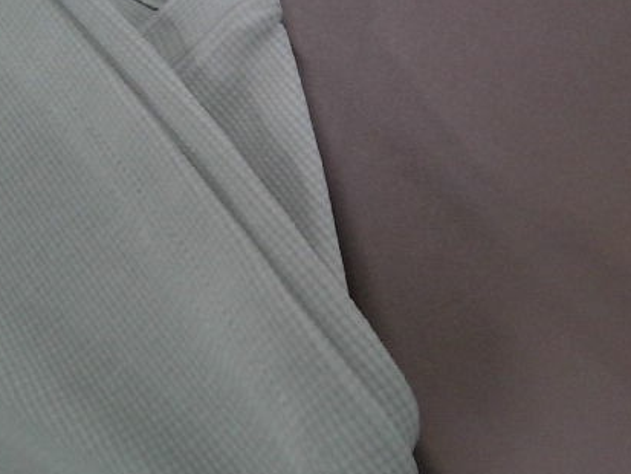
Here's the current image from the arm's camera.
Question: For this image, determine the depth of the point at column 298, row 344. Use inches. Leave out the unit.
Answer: 6.7

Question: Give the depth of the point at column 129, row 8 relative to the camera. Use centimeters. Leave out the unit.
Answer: 21.1

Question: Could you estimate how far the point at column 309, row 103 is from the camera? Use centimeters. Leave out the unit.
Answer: 20.6

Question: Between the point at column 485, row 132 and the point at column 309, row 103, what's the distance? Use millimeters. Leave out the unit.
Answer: 51

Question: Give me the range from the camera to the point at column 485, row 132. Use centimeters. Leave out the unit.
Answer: 20.1

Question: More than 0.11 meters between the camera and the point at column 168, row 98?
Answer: Yep.

